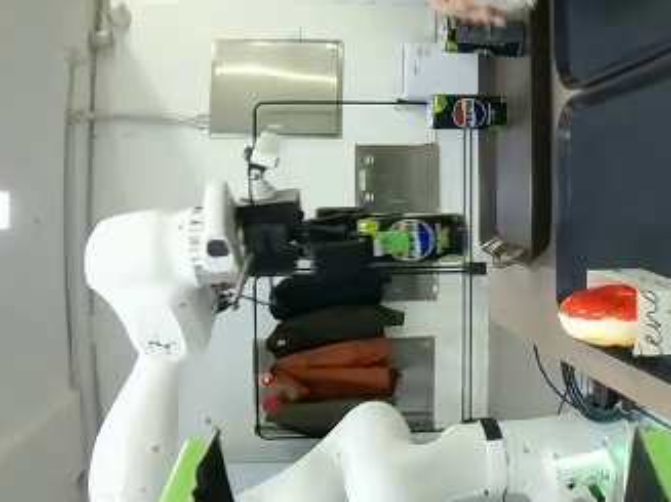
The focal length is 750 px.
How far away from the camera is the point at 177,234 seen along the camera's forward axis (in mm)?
734

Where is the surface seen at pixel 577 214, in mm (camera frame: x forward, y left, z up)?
(752, -252, 39)

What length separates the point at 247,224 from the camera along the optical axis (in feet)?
2.379

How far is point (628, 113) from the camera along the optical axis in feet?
2.042

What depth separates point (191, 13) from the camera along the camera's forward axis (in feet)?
9.702

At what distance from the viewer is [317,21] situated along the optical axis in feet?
9.620

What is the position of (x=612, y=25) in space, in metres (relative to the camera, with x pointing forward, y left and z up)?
(0.626, -0.249, 0.206)

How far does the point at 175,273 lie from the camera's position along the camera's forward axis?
73.4 centimetres

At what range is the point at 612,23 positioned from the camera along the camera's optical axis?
24.61 inches

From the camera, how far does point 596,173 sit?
69.6 centimetres

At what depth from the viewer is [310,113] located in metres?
2.956

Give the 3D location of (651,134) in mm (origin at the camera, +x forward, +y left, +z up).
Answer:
(578, -261, 98)
